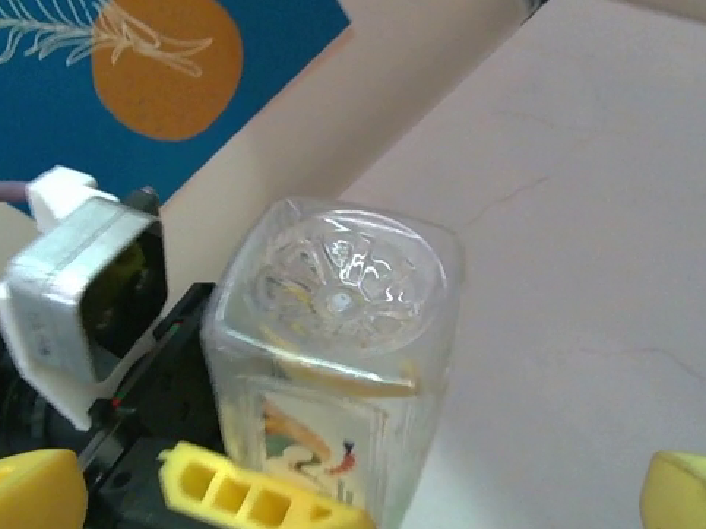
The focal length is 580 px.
[request] Check whether the distance from the camera to pixel (x=202, y=113) is below 200 centimeters.
[reply] yes
[request] Is pixel (x=680, y=477) or pixel (x=285, y=282) the nearer one? Answer in a sentence.
[reply] That's pixel (x=680, y=477).
[request] Let me know the depth of pixel (x=594, y=493). Answer in a sentence.
[reply] The camera is 41.0 centimeters from pixel (x=594, y=493).
[request] Pixel (x=391, y=303) and pixel (x=556, y=342): which of them is farther from the lens? Answer in a sentence.
[reply] Pixel (x=556, y=342) is farther.
[request] What is the distance between pixel (x=556, y=342) and pixel (x=680, y=477), measured point to point? Tell me briefly.
[reply] About 42.3 centimeters apart.
